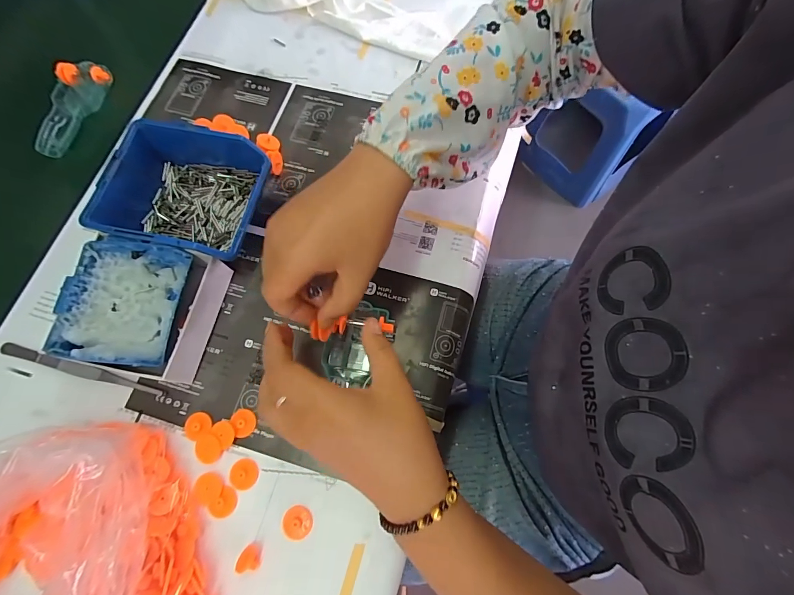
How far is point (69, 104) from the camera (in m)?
0.40
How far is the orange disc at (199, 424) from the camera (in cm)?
29.7
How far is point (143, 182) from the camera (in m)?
0.30
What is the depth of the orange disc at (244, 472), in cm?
28.6
